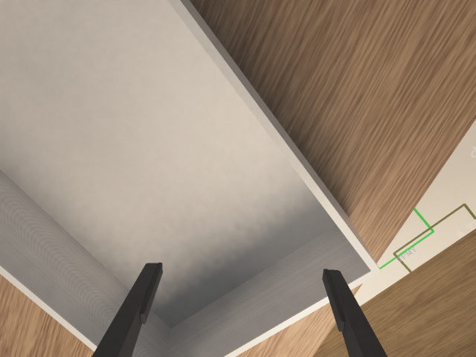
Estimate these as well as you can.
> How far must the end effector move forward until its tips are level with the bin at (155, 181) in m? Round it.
Approx. 0.10 m.
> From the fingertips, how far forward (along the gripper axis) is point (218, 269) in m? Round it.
Approx. 0.10 m.
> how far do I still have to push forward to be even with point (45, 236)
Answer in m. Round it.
Approx. 0.08 m.
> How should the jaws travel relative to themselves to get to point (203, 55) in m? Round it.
0.03 m left, 0.10 m up and 0.10 m forward.
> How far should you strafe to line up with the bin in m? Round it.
0.06 m left.
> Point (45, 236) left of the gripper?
Yes.
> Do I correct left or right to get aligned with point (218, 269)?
Left.
